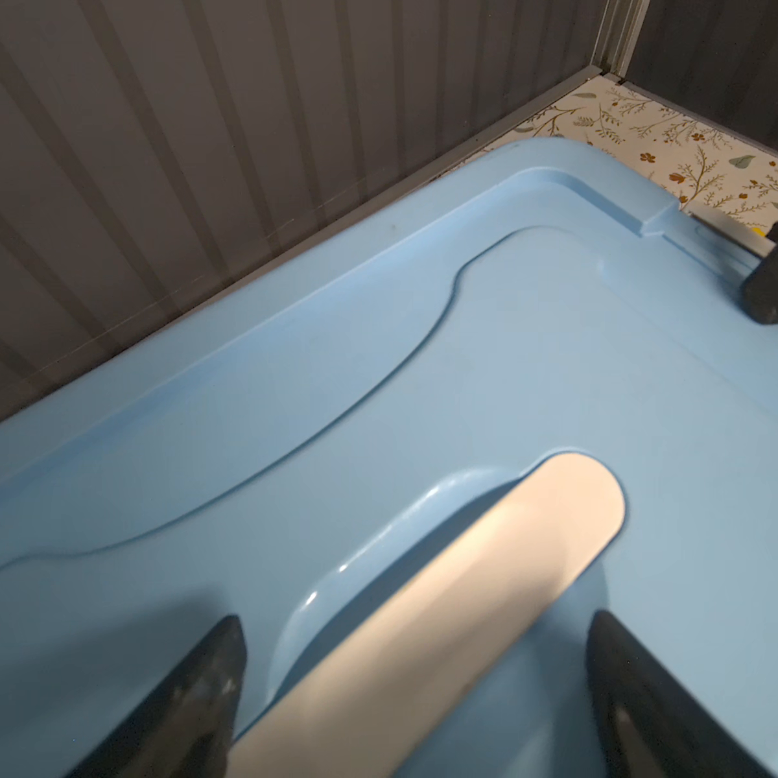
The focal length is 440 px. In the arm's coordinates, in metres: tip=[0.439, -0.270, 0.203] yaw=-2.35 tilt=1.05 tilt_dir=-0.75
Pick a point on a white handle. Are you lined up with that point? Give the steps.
White handle: at (385, 687)
Where the gripper would land if lowered vertically: (411, 643)
Offset right in the picture ~ -0.006 m
Offset up in the picture ~ -0.008 m
Picture right, in the arm's axes = (cos(yaw), sin(yaw)) = (cos(-2.35), sin(-2.35)) = (-0.703, -0.711)
Picture up, in the arm's axes = (-sin(yaw), cos(yaw)) = (0.711, -0.703)
Move = offset right * picture right + offset up * picture up = -0.006 * (-0.703, -0.711) + (-0.008) * (0.711, -0.703) = (-0.001, 0.010) m
New position = tip + move = (0.439, -0.270) + (-0.001, 0.010) = (0.438, -0.260) m
Length of the move = sqrt((-0.001)**2 + 0.010**2) = 0.010 m
Lined up (within 0.02 m)? 0.010 < 0.02, so yes
